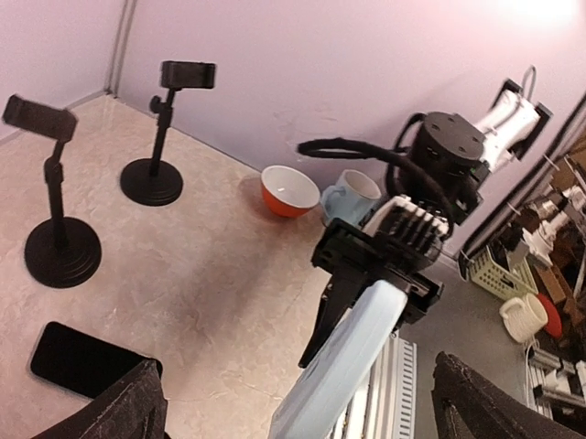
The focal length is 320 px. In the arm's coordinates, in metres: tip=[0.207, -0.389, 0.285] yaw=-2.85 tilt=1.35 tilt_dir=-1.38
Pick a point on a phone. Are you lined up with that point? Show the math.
Phone: at (82, 363)
Going straight down, the gripper lands at: (298, 379)
Error right in the image ≈ -0.132 m
Error up in the image ≈ 0.073 m
Image right, in the arm's axes = (cos(yaw), sin(yaw)) = (cos(-2.85), sin(-2.85)) = (-0.958, -0.287)
Image up, in the arm's axes = (-sin(yaw), cos(yaw)) = (0.287, -0.958)
Move = error right · image right + error up · image up = -0.132 · (-0.958, -0.287) + 0.073 · (0.287, -0.958) = (0.147, -0.032) m
Goal = tip + move = (0.207, -0.389) + (0.147, -0.032) = (0.354, -0.421) m
Distance to move = √(0.147² + (-0.032)²) = 0.150 m
Lined up (within 0.02 m)? 0.150 ≥ 0.02, so no
